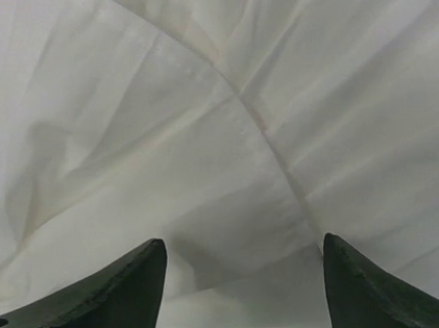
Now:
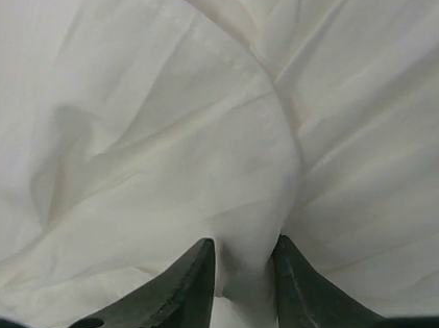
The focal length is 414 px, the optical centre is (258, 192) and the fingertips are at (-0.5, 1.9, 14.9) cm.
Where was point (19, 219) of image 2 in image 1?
out of view
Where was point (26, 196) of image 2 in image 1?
[1, 212]
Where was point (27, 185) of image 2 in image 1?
[2, 201]
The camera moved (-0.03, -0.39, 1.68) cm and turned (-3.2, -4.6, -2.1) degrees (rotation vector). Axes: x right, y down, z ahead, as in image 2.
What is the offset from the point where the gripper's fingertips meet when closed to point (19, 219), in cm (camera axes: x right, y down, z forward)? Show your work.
Same point in image 1: out of view, so can't triangulate
Depth by eye ≈ 18.4 cm
Right of the camera ≈ -10.8 cm
Down from the camera ≈ 1.2 cm
From the fingertips = (right, down, depth) − fingertips = (-10.8, 1.2, 18.4) − (-0.5, 1.9, 14.9) = (-10.3, -0.7, 3.5) cm
If I closed now, would that point be between the fingertips? no
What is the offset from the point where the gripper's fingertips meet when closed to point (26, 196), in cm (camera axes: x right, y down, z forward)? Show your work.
Same point in image 1: (1, 212)
Lens distortion: small
Without the rotation = (1, 212) rotated by (3.2, 4.6, 2.1) degrees = (45, 180)
Shift in x = 45 − 26 = 19 px
Pixels from centre = 45 − 258 = -213 px
Depth = (focal length × move right − pixels from centre × move ahead) / shift = (414 × (-0.03) − (-213) × 1.68) / 19 = (-12.42 − (-357.84)) / 19 = 345.42 / 19 = 18.2 cm
Right of the camera = (x − centre x) × depth / focal length = (26 − 258) × 18.2 / 414 = -10.2 cm
Down from the camera = (y − centre y) × depth / focal length = (196 − 192) × 18.2 / 414 = 0.2 cm
From the fingertips = (right, down, depth) − fingertips = (-10.2, 0.2, 18.2) − (-0.5, 1.9, 14.9) = (-9.7, -1.7, 3.3) cm
If I closed now, would that point be between the fingertips? no
